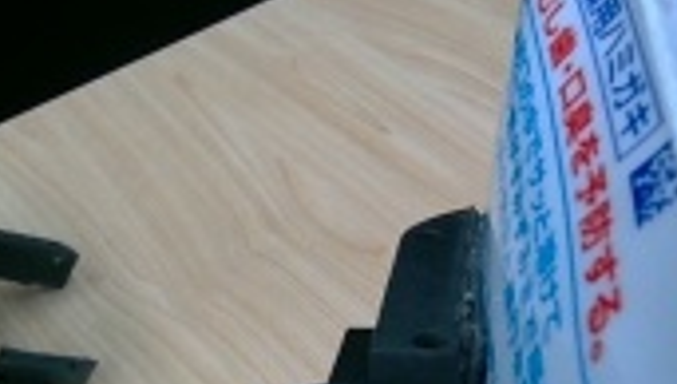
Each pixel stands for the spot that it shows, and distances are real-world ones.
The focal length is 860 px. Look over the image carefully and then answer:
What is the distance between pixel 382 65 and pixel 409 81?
0.083ft

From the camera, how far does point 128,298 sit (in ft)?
1.423

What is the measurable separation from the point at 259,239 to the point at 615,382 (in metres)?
0.387

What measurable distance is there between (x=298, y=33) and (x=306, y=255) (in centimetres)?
20.4

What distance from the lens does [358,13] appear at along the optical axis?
591 mm

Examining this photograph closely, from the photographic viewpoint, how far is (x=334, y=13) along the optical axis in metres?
0.596

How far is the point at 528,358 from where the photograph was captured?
0.251 ft

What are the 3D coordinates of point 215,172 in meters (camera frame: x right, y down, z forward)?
(-0.064, -0.010, 0.494)

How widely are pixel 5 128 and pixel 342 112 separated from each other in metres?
0.202

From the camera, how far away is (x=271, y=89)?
0.543 metres

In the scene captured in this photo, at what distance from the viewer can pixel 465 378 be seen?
0.082 meters

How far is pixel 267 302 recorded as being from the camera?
414mm

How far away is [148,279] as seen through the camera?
44.2cm

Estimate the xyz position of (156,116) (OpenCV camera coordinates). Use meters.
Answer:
(-0.104, -0.043, 0.542)

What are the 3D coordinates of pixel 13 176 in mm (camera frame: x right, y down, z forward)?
(-176, -7, 521)

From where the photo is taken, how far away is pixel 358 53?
557mm
